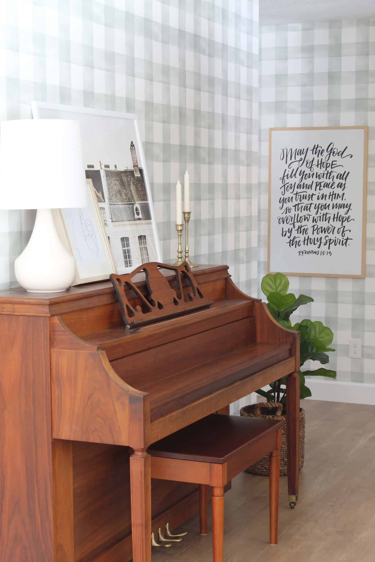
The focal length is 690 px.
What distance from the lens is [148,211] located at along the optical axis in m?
3.01

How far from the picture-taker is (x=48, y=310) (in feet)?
6.68

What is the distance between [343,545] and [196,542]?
23.0 inches

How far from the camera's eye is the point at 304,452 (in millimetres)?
3830

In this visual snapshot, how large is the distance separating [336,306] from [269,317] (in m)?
1.85

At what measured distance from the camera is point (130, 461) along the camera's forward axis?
2021 millimetres

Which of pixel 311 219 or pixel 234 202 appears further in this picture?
pixel 311 219

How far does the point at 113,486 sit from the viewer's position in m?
2.45

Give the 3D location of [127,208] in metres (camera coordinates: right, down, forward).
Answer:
(-0.25, -0.30, 2.85)

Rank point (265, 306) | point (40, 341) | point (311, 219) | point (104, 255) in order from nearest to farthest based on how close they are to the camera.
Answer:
point (40, 341)
point (104, 255)
point (265, 306)
point (311, 219)

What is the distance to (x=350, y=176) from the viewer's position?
4.74 m

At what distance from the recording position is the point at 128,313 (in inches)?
93.9

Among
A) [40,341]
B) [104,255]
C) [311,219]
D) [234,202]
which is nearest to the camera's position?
[40,341]

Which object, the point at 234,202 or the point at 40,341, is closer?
the point at 40,341

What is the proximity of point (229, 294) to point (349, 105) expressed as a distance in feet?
7.13

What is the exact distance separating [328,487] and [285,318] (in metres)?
0.86

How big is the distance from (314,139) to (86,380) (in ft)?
10.7

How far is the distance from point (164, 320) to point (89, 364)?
1.77ft

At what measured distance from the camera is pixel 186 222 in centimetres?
303

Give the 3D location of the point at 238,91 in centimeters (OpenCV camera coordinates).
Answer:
(29, -108, 392)

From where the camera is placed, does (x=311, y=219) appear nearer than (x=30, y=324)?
No

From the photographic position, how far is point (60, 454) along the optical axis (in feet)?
7.02

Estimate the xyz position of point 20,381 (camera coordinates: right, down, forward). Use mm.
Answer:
(-512, 310, 2119)
